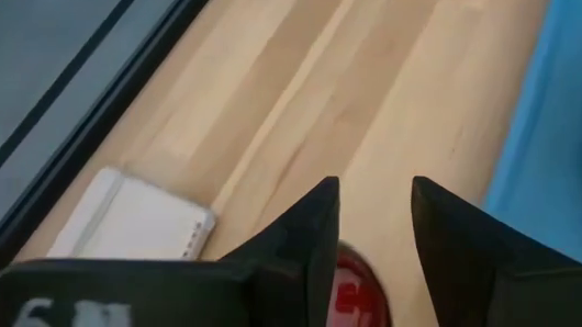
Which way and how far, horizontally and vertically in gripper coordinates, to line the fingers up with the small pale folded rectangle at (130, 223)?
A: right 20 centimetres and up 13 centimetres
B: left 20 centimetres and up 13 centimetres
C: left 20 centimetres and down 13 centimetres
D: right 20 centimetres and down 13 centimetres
C
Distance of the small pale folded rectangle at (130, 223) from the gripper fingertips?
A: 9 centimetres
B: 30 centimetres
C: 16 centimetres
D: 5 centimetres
B
